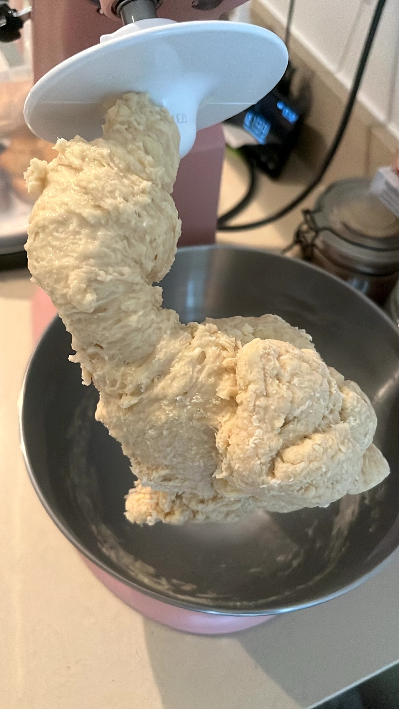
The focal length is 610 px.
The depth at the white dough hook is 291 mm.
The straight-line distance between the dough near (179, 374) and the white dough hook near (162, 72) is 148 mm.
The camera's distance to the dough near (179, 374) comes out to 320 mm.
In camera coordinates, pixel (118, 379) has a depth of 326 mm.
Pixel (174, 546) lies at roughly 456 mm from the camera.
